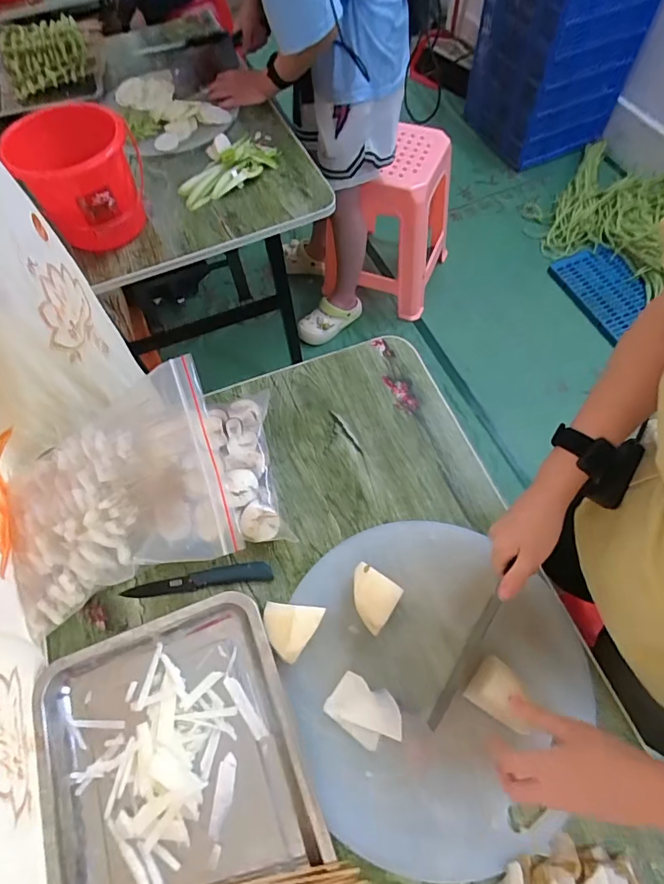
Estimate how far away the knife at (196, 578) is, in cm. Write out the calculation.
Opposite edges: (122, 592), (272, 570)
Physical size across the view ≈ 19.1 cm
Size in pixels = √((272 - 122)² + (592 - 570)²) = 152 px
Focal length ≈ 470 px
Distance = focal length · physical size / size in pixels = 470 · 19.1 / 152 = 59.1 cm
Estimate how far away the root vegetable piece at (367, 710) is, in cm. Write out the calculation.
Opposite edges: (336, 686), (401, 741)
Physical size across the view ≈ 9.3 cm
Size in pixels = √((401 - 336)² + (741 - 686)²) = 85 px
Distance = focal length · physical size / size in pixels = 470 · 9.3 / 85 = 51.4 cm
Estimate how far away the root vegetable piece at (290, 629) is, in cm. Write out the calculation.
Opposite edges: (263, 615), (324, 615)
Physical size across the view ≈ 7.1 cm
Size in pixels = 324 - 263 = 61 px
Distance = focal length · physical size / size in pixels = 470 · 7.1 / 61 = 54.7 cm
